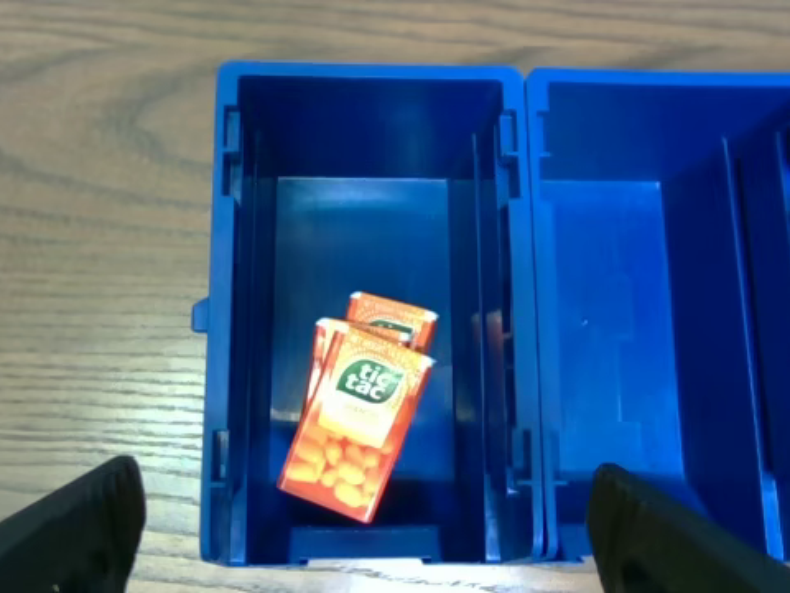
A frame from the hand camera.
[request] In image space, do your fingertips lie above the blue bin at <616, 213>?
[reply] no
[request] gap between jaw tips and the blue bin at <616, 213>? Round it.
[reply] about 0.21 metres
